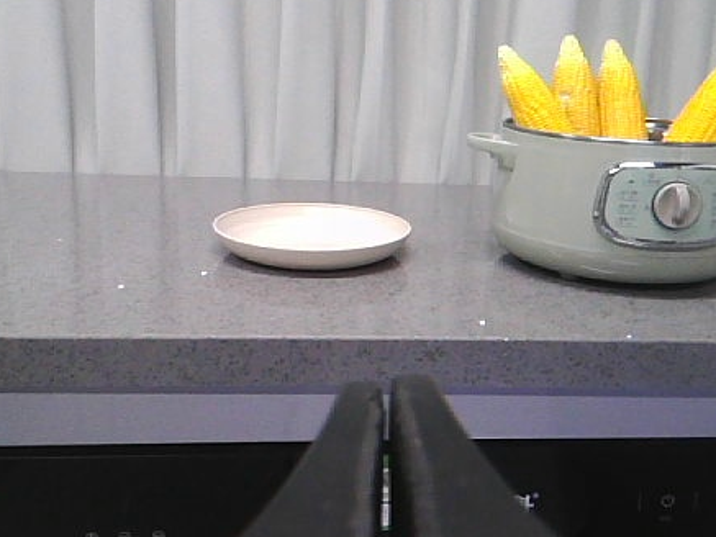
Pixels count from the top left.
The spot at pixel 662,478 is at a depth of 66.0 cm.
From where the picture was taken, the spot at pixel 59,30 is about 114.4 cm away.
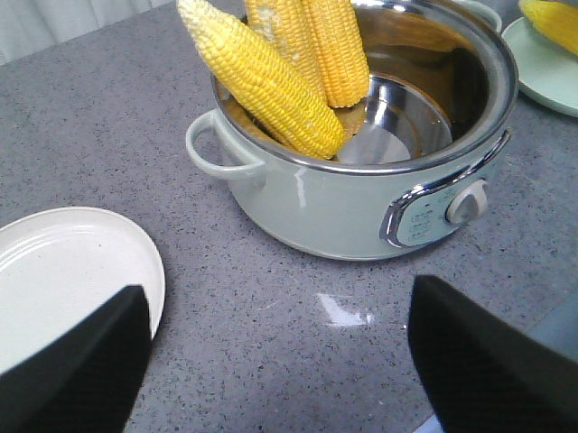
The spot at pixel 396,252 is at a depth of 36.1 cm.
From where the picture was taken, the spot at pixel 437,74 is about 41.6 cm away.
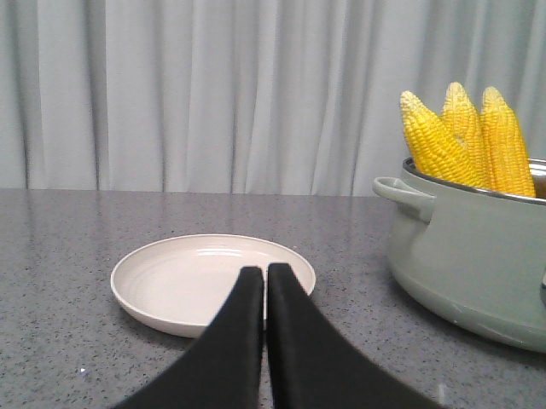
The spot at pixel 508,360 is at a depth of 34.9 cm.
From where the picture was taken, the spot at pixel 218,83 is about 77.8 cm away.
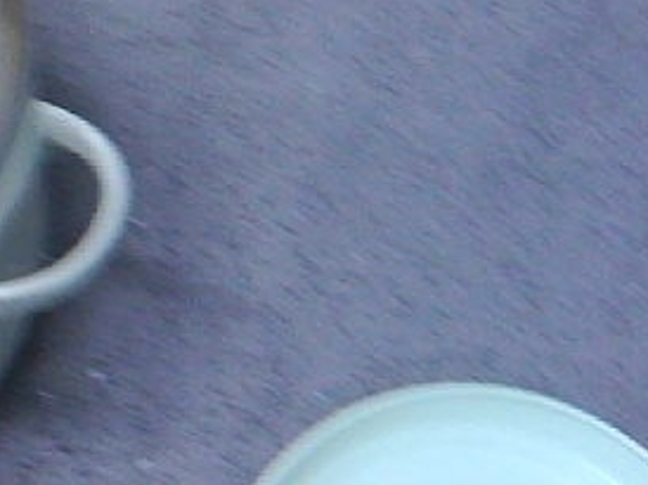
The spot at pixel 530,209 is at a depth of 53.5 cm.
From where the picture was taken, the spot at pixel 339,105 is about 54.9 cm away.
